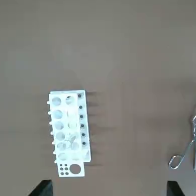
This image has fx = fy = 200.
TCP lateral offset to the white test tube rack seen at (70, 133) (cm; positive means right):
-12.7
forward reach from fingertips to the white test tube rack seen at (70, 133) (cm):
33.5
